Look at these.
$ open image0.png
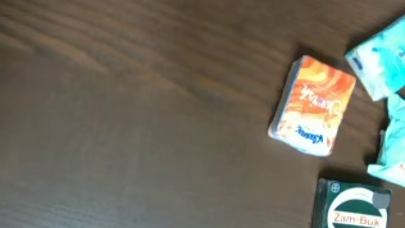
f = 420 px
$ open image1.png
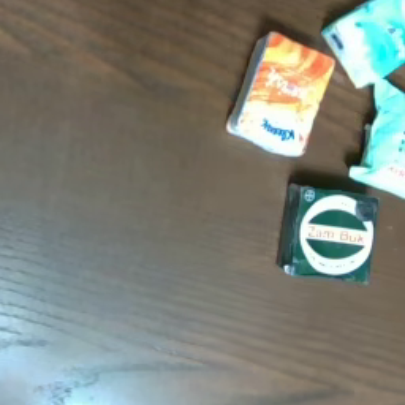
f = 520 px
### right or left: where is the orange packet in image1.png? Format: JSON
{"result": "right"}

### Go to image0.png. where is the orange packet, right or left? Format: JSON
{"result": "right"}

